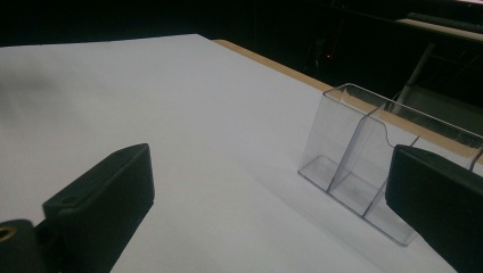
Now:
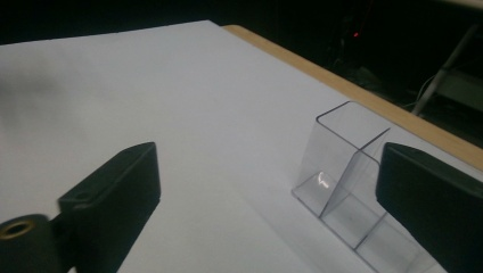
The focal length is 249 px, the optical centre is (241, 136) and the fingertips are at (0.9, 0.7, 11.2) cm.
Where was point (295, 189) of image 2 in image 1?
[301, 170]
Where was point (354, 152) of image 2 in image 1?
[360, 119]
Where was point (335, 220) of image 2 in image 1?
[341, 194]
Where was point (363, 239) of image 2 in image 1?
[368, 208]
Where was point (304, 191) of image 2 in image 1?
[310, 171]
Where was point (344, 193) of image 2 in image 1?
[345, 172]
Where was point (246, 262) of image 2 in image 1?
[265, 231]
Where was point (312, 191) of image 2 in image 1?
[317, 171]
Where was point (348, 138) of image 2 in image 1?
[353, 107]
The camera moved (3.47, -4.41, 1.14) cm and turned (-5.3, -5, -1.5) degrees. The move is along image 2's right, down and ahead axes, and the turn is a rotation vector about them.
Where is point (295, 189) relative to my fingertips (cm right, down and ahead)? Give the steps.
Match in image 1: (301, 170)
Lens distortion: small
Corrected for the turn = (301, 170) rotated by (5.3, 5, 1.5) degrees = (323, 149)
Disparity in y = 149 − 189 = -40 px
Pixels from centre = 149 − 136 = 13 px
Depth = (focal length × move down − pixels from centre × move ahead) / disparity = (249 × (-4.41) − 13 × 1.14) / (-40) = (-1098.09 − 14.82) / (-40) = -1112.91 / (-40) = 27.8 cm
Right of the camera = (x − centre x) × depth / focal length = (295 − 241) × 27.8 / 249 = 6.0 cm
Down from the camera = (y − centre y) × depth / focal length = (189 − 136) × 27.8 / 249 = 5.9 cm
From the fingertips = (right, down, depth) − fingertips = (6.0, 5.9, 27.8) − (0.9, 0.7, 11.2) = (5.1, 5.2, 16.6) cm
Would the fingertips close on that exact spot? no
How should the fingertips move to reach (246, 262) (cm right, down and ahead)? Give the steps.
Match in image 1: (265, 231)
Lens distortion: small
Corrected for the turn = (265, 231) rotated by (5.3, 5, 1.5) degrees = (284, 207)
Disparity in y = 207 − 262 = -55 px
Pixels from centre = 207 − 136 = 71 px
Depth = (focal length × move down − pixels from centre × move ahead) / disparity = (249 × (-4.41) − 71 × 1.14) / (-55) = (-1098.09 − 80.94) / (-55) = -1179.03 / (-55) = 21.4 cm
Right of the camera = (x − centre x) × depth / focal length = (246 − 241) × 21.4 / 249 = 0.4 cm
Down from the camera = (y − centre y) × depth / focal length = (262 − 136) × 21.4 / 249 = 10.8 cm
From the fingertips = (right, down, depth) − fingertips = (0.4, 10.8, 21.4) − (0.9, 0.7, 11.2) = (-0.5, 10.1, 10.2) cm
Would the fingertips close on that exact spot? no
